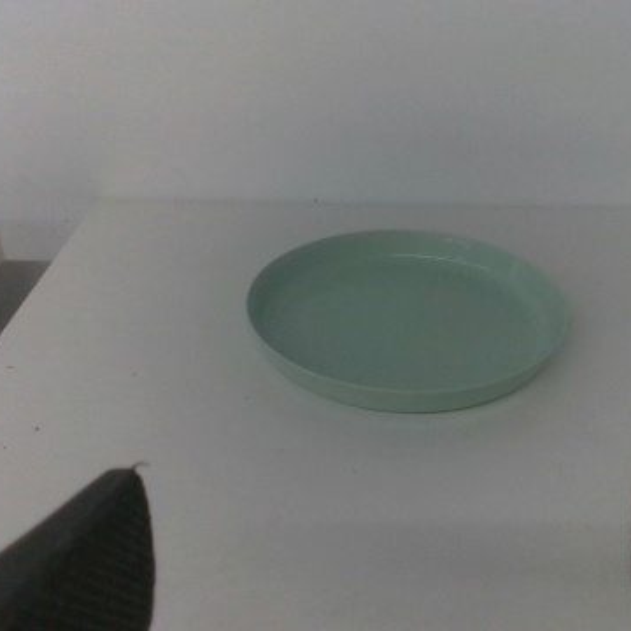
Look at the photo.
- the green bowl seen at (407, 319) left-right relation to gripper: right
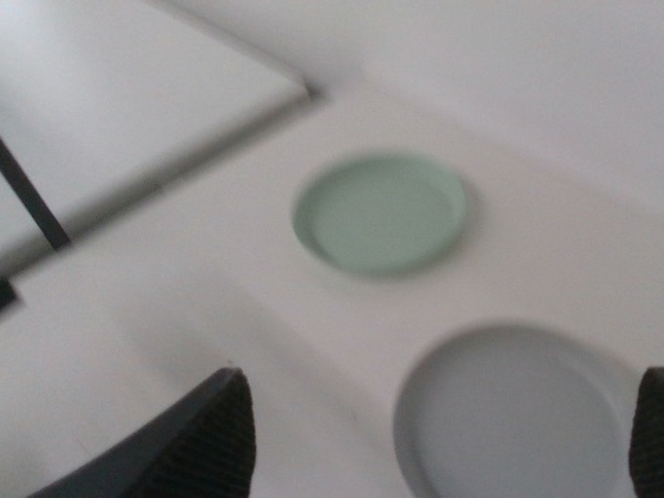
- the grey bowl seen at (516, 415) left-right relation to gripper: right
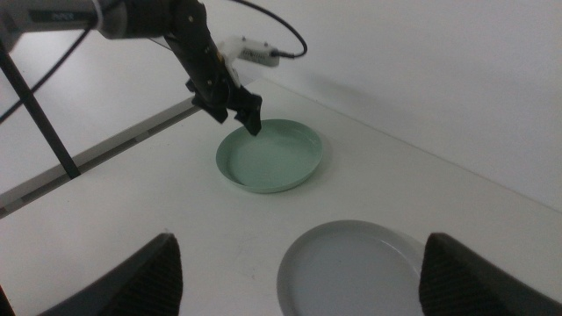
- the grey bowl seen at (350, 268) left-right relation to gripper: right
